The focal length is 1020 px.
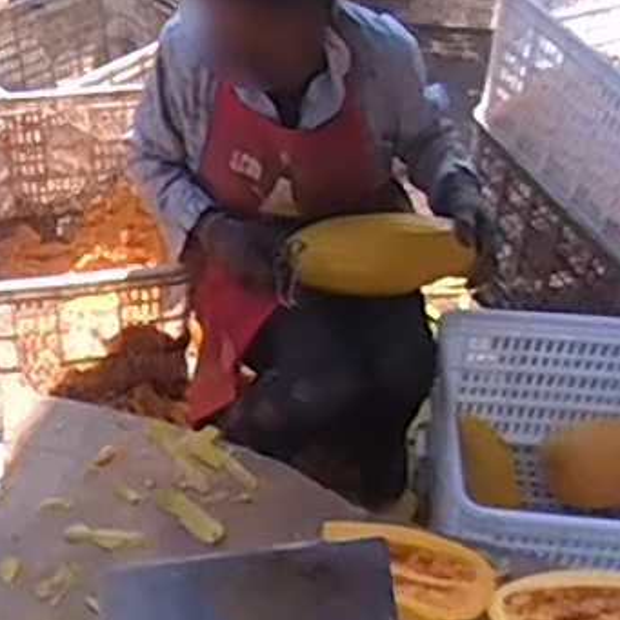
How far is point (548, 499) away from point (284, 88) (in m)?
0.829

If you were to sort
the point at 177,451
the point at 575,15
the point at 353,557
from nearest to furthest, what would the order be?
the point at 353,557 → the point at 177,451 → the point at 575,15

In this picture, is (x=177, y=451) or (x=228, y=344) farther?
(x=228, y=344)

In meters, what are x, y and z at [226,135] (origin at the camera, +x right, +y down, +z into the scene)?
(-0.119, -0.249, 1.424)

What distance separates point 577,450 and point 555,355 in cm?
18.4

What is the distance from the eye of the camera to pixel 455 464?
133.9 cm

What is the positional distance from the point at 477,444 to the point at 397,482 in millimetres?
147

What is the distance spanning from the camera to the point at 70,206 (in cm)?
203.6

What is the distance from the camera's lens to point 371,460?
171.2 cm

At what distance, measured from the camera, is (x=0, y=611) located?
3.805 ft

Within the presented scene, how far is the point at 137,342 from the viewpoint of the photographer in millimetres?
1672

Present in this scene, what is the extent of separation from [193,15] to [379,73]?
272 millimetres

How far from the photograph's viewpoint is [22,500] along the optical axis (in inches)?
49.26

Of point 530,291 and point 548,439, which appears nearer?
point 548,439

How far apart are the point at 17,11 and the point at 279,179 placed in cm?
99.2

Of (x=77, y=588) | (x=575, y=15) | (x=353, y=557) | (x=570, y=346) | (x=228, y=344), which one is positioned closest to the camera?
(x=353, y=557)

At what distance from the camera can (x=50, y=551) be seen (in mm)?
1213

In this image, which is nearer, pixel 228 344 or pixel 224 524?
pixel 224 524

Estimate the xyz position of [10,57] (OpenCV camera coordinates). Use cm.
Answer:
(-66.7, -56.1, 216.8)

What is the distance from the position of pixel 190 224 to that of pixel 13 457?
41.4 centimetres

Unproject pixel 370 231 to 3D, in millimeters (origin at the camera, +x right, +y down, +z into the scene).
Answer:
(81, -109, 1393)

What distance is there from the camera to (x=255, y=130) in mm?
1397

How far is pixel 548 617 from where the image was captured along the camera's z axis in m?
1.162
